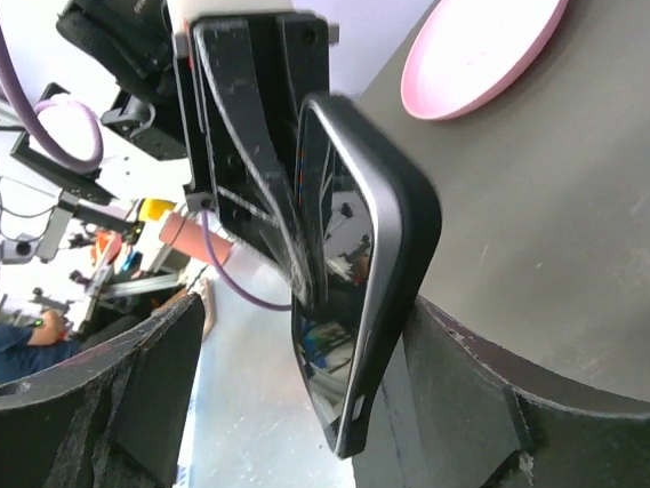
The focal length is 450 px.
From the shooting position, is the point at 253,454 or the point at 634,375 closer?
the point at 634,375

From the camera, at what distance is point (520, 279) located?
0.322 metres

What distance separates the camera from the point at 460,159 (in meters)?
0.427

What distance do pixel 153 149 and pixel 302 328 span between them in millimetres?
209

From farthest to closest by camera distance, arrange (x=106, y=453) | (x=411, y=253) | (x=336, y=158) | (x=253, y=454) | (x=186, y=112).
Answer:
1. (x=253, y=454)
2. (x=186, y=112)
3. (x=336, y=158)
4. (x=411, y=253)
5. (x=106, y=453)

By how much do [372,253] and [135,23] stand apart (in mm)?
209

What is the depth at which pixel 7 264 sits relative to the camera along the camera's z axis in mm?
755

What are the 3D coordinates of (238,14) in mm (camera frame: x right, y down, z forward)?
(-39, -104, 200)

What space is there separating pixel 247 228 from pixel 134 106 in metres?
0.153

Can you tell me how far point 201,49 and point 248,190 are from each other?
0.217 ft

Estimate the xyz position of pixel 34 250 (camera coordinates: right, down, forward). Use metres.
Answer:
(-0.510, 0.012, 0.768)

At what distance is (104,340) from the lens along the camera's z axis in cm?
261.7

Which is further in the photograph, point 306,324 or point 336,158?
point 306,324

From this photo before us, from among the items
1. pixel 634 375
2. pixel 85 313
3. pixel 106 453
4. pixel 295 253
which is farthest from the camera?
pixel 85 313

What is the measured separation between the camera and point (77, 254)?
3.358m

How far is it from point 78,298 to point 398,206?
10.518 ft

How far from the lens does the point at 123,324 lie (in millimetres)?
2788

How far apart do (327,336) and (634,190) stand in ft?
0.743

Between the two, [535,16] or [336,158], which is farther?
[535,16]

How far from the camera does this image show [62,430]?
6.2 cm

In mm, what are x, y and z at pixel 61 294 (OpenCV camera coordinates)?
(-1814, 346, 3010)

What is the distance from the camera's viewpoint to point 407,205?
0.357ft

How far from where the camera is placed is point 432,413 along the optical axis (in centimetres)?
11.3
